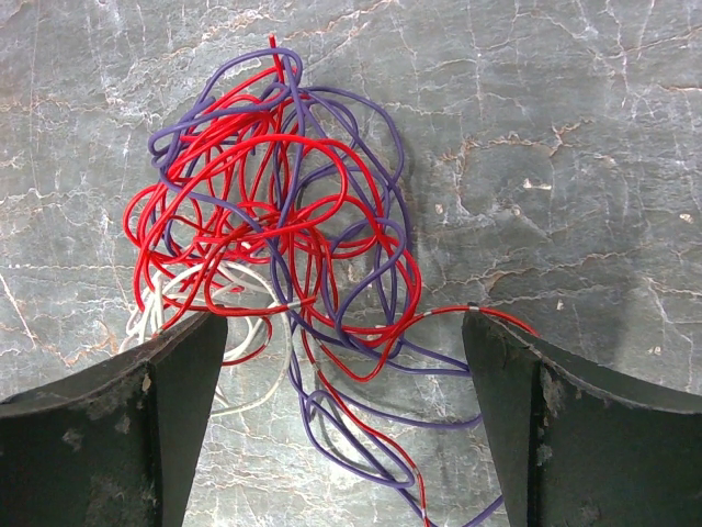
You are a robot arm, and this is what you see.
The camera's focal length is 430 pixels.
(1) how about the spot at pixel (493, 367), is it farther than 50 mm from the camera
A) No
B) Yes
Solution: B)
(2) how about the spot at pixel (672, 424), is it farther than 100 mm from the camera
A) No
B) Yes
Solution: A)
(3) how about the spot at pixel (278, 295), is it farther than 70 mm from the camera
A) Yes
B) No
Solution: A)
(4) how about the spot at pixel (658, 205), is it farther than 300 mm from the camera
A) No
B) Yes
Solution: A)
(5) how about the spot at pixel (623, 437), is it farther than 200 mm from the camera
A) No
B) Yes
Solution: A)
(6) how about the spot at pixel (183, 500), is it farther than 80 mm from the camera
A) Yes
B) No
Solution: A)
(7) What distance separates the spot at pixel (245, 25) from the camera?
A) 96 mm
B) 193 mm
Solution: B)
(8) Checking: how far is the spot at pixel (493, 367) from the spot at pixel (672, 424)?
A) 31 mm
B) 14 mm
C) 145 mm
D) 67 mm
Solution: D)
